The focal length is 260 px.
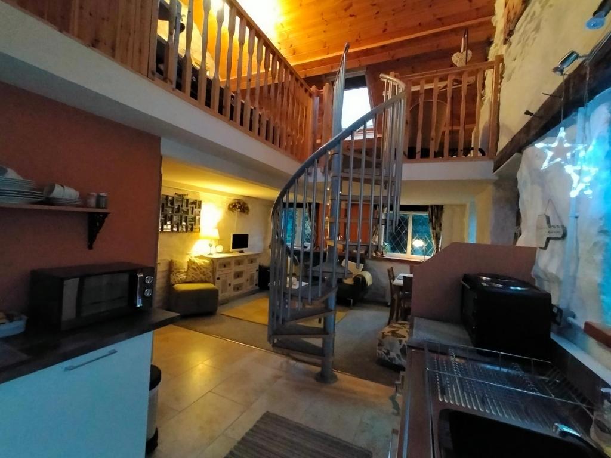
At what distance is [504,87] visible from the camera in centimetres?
244

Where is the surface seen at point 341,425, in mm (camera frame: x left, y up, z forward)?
(-266, -1471, 1939)

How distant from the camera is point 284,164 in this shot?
118 inches

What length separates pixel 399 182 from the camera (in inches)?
87.5

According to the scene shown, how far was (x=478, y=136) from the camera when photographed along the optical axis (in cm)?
318

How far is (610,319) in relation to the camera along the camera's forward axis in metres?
0.95

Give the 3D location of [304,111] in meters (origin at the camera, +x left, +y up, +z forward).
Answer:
(0.02, 1.56, 3.44)

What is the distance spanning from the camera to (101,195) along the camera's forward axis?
1.59 metres

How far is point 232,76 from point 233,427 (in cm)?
555

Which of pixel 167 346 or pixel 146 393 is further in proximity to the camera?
pixel 167 346

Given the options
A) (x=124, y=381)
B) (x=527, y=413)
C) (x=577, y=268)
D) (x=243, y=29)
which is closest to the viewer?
(x=527, y=413)

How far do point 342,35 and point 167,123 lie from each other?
12.5 ft

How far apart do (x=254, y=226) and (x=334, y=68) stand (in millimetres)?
3643

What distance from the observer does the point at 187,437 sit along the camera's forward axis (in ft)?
5.78

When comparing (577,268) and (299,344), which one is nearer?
(577,268)

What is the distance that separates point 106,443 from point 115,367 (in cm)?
37

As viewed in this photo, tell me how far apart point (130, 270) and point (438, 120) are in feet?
11.0

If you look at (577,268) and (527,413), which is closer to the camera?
(527,413)

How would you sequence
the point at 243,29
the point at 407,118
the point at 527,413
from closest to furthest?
the point at 527,413 < the point at 243,29 < the point at 407,118

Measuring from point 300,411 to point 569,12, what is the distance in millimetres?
3012

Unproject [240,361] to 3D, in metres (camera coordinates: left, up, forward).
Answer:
(0.69, -1.42, 2.77)

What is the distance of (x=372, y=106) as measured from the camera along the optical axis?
5148 mm

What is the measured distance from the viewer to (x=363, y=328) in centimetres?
405
